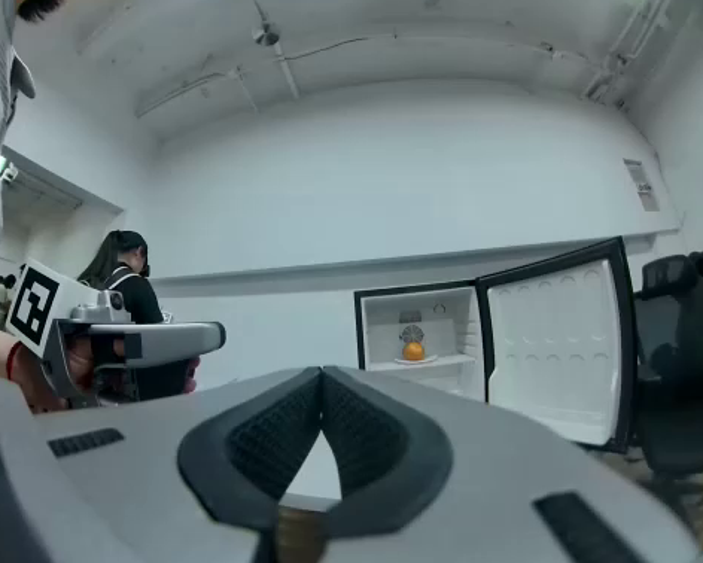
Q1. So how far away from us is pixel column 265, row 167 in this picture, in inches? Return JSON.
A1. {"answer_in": 62.9}

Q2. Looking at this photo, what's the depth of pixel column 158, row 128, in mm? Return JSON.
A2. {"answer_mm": 1693}

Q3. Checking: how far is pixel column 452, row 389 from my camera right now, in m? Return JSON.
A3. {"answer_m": 0.862}

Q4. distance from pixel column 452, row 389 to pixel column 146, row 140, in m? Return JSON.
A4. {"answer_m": 3.499}

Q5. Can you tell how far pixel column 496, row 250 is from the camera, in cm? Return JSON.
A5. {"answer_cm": 137.2}

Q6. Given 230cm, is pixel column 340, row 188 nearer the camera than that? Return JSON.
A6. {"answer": true}

